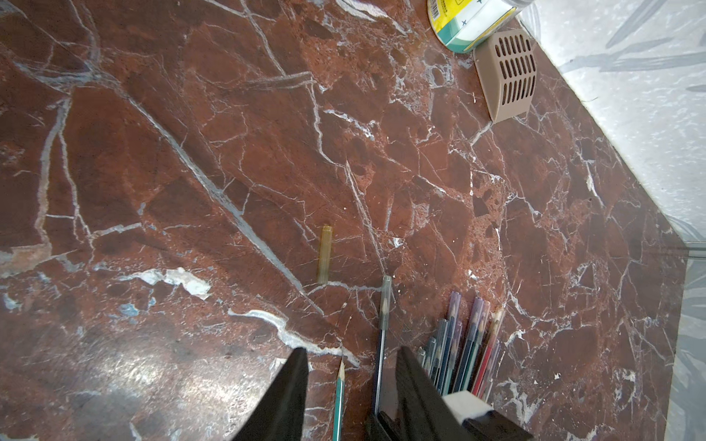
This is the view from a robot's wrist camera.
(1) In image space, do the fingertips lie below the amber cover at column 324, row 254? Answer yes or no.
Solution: Yes.
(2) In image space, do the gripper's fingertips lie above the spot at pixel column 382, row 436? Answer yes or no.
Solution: Yes.
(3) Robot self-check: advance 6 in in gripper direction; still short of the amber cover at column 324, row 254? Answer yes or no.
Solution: No.
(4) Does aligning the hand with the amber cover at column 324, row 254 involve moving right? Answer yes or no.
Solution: No.
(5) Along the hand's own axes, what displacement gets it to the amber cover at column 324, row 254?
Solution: Left 0.9 in, then down 1.4 in, then forward 4.6 in.
